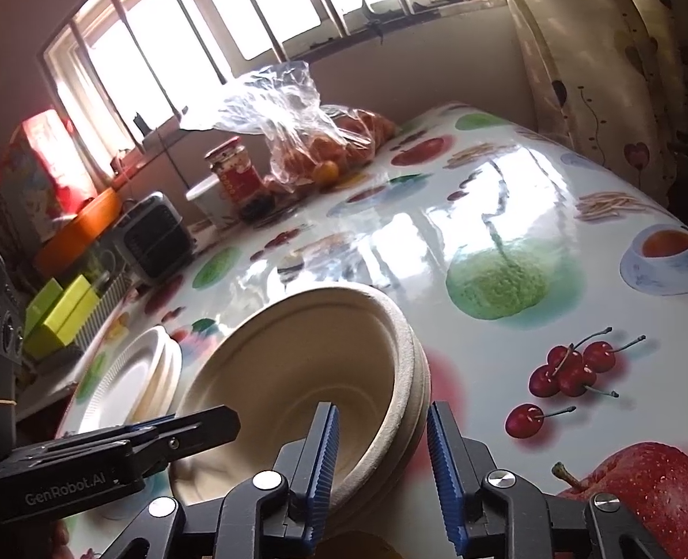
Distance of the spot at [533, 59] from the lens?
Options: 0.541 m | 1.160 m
0.541 m

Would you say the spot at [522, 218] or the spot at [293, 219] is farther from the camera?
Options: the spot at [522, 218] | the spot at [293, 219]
the spot at [293, 219]

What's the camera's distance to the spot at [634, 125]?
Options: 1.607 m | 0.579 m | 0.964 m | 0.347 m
0.347 m

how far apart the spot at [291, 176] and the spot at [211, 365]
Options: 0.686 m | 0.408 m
0.408 m

